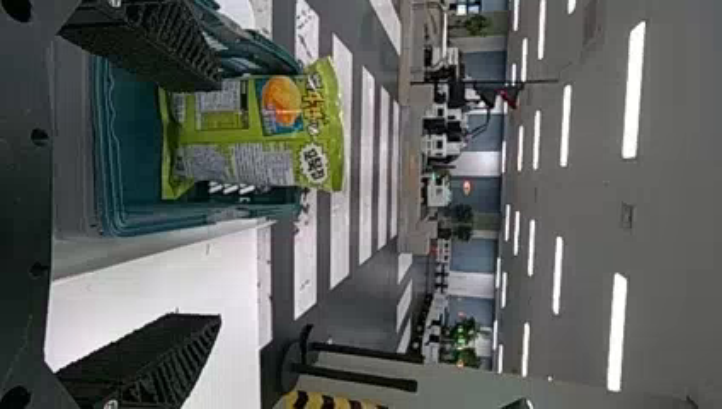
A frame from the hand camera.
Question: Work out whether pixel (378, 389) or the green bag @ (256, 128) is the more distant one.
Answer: pixel (378, 389)

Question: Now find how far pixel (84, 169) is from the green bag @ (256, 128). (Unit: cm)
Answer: about 22.2 centimetres

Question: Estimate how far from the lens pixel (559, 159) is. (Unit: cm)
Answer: about 622.6 centimetres

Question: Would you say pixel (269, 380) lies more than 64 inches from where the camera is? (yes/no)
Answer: yes

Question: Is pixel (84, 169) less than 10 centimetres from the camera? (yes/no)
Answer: no

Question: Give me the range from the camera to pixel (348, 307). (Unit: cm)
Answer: about 393.0 centimetres

